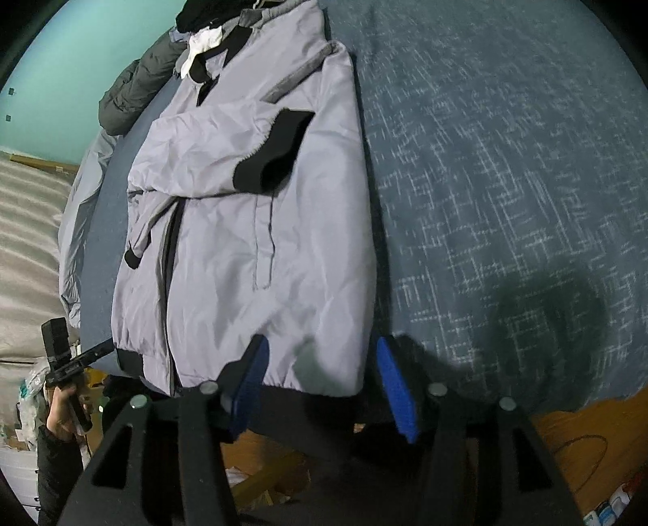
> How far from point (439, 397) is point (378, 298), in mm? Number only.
66
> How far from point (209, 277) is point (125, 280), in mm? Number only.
299
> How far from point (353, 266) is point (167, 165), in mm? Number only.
305
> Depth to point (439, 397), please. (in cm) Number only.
6.6
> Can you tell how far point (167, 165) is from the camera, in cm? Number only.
26.4
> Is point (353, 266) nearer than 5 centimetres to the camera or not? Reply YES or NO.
NO.
